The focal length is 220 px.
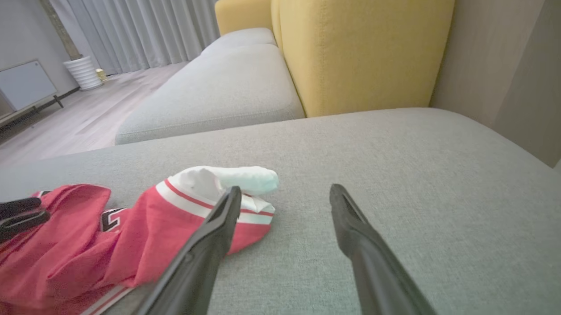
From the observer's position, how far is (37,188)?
35.0 cm

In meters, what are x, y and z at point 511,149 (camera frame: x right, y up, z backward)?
(0.332, 0.012, -0.301)

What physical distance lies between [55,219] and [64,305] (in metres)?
0.085

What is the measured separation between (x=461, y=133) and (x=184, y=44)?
12.880 feet

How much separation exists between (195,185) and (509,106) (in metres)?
0.569

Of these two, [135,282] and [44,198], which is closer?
[135,282]

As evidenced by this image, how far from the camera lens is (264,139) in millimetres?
383

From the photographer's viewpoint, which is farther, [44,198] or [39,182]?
[39,182]

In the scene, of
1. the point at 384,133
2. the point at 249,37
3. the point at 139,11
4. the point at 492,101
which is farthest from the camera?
the point at 139,11

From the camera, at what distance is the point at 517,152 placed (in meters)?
0.295

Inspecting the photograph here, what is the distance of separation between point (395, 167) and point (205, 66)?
1005 mm

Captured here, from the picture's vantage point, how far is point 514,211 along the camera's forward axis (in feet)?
0.687

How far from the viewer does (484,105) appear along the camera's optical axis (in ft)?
1.456

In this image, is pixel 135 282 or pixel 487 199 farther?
pixel 487 199

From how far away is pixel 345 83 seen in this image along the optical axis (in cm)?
52.4

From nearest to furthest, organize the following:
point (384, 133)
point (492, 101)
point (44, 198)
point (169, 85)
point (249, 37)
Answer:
point (44, 198)
point (384, 133)
point (492, 101)
point (169, 85)
point (249, 37)

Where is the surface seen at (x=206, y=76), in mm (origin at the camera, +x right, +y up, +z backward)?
(-279, 304, -850)

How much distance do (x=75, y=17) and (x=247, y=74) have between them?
12.928 feet

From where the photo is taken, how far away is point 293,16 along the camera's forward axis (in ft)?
2.390

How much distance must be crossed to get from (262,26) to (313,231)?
110.74 inches

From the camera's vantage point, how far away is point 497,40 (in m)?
0.396

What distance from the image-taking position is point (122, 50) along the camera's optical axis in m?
3.406

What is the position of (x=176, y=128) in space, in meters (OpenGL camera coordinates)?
(-0.286, 0.080, -0.610)
